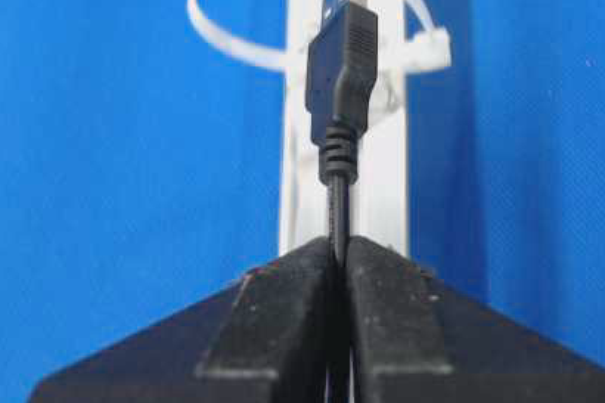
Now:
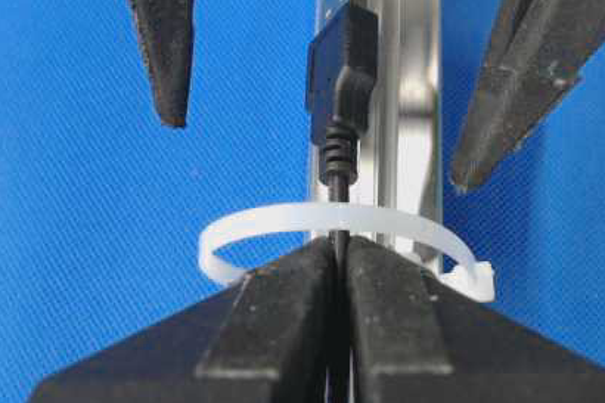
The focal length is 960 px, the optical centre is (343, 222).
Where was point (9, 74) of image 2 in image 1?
out of view
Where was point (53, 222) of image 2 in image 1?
[65, 37]
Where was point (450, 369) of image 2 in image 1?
on the gripper
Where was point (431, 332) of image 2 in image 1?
on the gripper
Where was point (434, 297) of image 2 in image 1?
on the gripper
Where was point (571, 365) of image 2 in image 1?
on the gripper
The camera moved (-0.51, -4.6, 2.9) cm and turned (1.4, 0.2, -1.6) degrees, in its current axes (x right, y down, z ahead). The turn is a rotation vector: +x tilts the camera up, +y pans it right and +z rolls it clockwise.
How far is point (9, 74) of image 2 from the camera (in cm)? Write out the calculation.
Match in image 1: out of view, so can't triangulate
Depth by eye ≈ 25.0 cm
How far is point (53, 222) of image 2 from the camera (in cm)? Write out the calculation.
Match in image 1: (65, 37)
Lens distortion: small
With the camera's turn undone = (65, 37) rotated by (-1.4, -0.2, 1.6) degrees = (68, 53)
Shift in y = 53 - 222 = -169 px
Pixels from centre = 53 - 222 = -169 px
Depth = (focal length * move down - pixels from centre * move ahead) / shift = (960 * (-4.6) - (-169) * 2.9) / (-169) = (-4416 - (-490.1)) / (-169) = -3925.9 / (-169) = 23.2 cm
